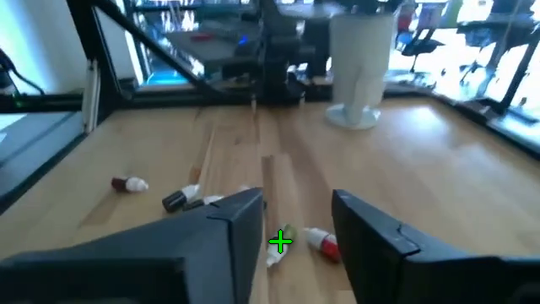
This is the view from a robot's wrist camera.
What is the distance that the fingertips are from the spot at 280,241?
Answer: 173 mm.
